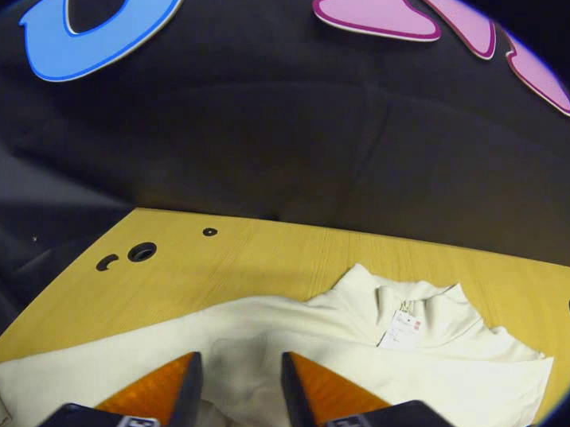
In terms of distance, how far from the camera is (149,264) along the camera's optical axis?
33.1 cm

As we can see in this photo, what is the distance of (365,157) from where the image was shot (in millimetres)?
303

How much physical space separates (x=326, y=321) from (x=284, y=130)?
24.5cm

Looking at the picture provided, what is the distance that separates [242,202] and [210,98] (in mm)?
196

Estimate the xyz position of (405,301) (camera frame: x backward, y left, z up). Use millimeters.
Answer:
(-266, -151, -112)

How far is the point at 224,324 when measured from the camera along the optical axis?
23.6 cm

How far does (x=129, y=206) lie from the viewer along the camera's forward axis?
1.472ft

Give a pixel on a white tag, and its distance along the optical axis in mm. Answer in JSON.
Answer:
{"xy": [401, 331], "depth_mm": 222}

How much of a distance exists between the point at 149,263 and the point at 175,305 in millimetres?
104

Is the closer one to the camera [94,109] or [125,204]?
[94,109]

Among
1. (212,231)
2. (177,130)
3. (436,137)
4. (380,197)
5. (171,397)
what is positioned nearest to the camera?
(171,397)

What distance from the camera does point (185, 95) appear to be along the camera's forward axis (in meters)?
0.265

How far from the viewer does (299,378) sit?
0.333 feet

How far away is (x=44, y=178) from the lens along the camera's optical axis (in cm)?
33.9

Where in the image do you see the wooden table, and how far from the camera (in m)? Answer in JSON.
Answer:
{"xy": [218, 263], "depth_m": 0.339}

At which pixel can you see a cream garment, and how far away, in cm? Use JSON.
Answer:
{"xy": [282, 335], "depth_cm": 21.2}

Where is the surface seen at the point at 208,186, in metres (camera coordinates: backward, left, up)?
(-0.390, 0.118, 0.051)

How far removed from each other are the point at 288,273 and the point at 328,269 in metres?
0.055

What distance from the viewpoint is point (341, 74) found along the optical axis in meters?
0.227

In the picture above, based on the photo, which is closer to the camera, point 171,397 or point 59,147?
point 171,397
